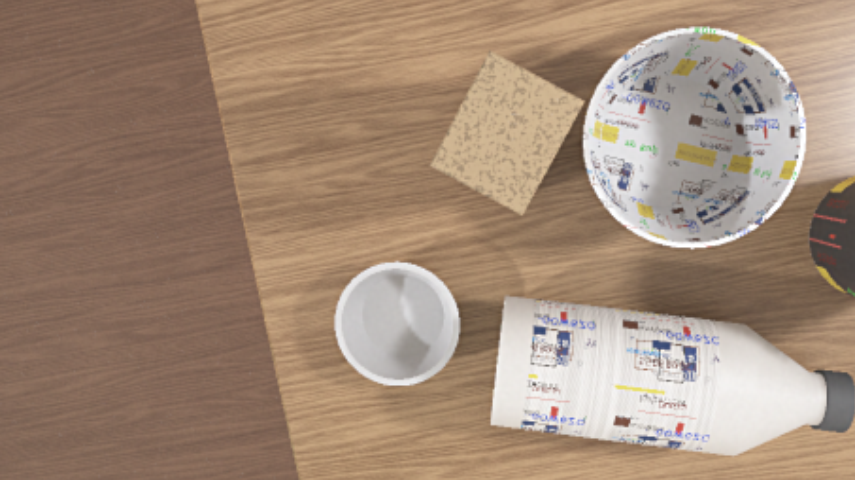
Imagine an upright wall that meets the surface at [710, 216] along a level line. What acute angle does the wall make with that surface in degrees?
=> 12 deg
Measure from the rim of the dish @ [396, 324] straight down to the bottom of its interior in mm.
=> 24 mm
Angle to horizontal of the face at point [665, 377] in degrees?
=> 16 deg
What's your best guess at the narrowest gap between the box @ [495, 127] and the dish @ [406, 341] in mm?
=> 55 mm
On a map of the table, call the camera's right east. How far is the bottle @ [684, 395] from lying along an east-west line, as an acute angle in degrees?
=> 6 deg
